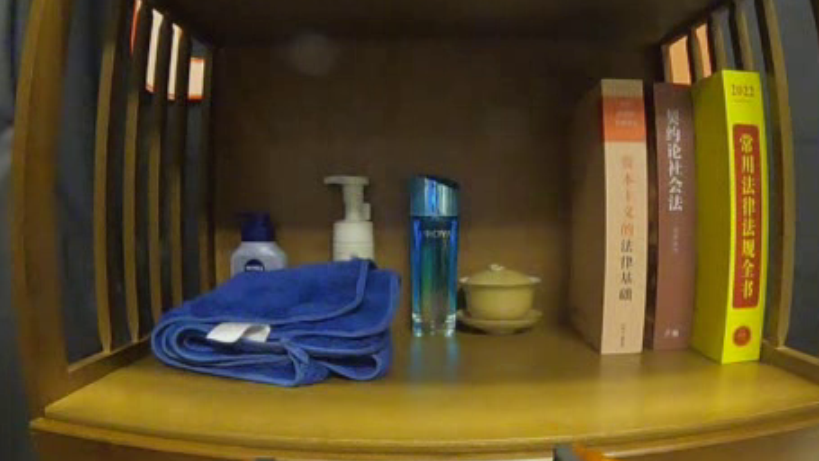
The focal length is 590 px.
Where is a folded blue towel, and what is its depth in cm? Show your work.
Location: (279, 321)
Edges: (150, 334), (393, 319)
Apparent size = sqrt((393 - 150)^2 + (334 - 319)^2) = 243 px
Actual size ≈ 20.0 cm
Depth = focal length * actual size / apparent size = 590 * 20.0 / 243 = 48.6 cm
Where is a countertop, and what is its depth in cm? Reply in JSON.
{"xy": [476, 397], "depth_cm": 39.9}
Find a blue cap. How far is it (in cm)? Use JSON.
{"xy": [256, 244], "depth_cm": 64.7}
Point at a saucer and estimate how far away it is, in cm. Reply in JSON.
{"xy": [497, 325], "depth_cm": 59.8}
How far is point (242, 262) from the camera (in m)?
0.641
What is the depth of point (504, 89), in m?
0.675
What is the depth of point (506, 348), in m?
0.541
